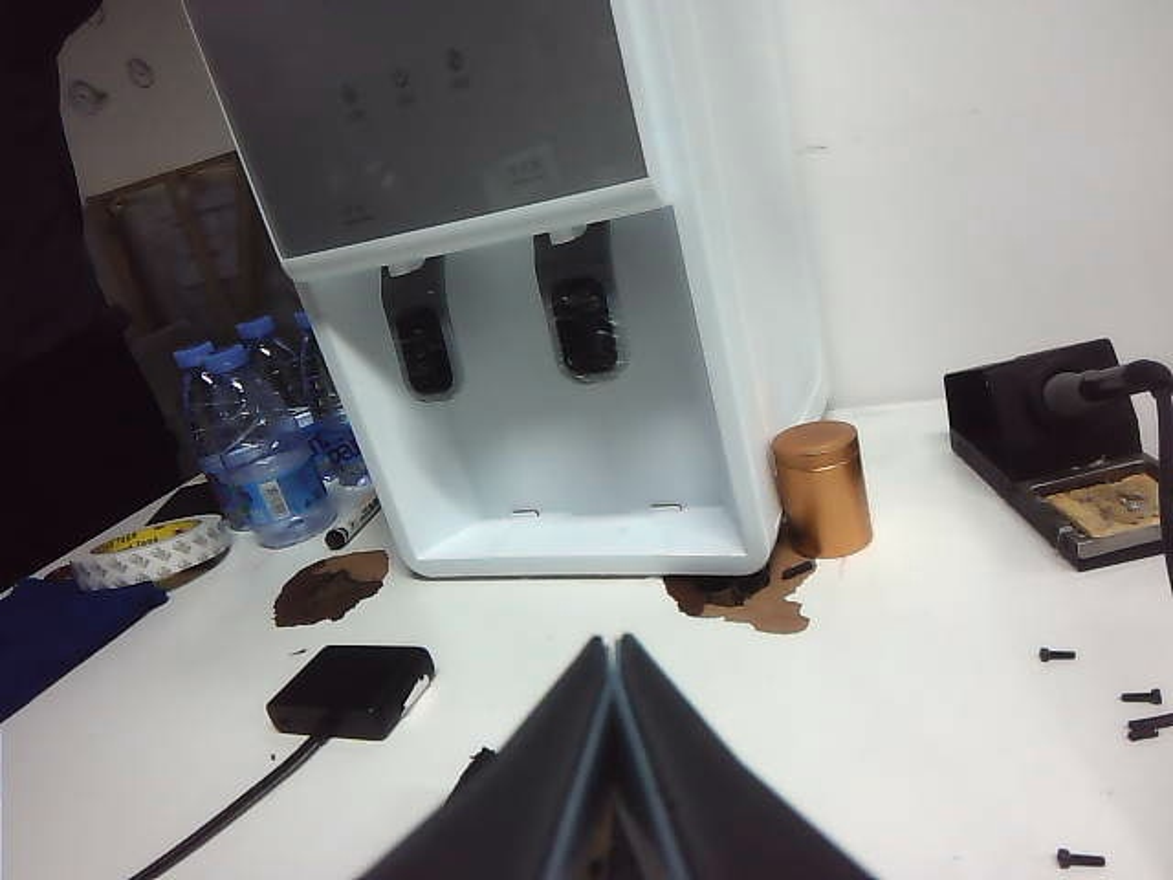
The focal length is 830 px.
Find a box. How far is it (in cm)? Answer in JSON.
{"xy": [350, 690], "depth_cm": 42.1}
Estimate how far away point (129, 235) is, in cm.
225.5
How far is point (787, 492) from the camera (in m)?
0.459
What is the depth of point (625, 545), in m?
0.494
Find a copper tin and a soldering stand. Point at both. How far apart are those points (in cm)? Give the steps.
Copper tin: pixel (818, 488), depth ≈ 44.7 cm
Soldering stand: pixel (1052, 450), depth ≈ 45.4 cm
Gap across the image ≈ 13.0 cm
Depth gap = 45.4 − 44.7 = 0.7 cm
Total distance = √(gap across the image² + depth gap²) = √(13.0² + 0.7²) = 13.0 cm
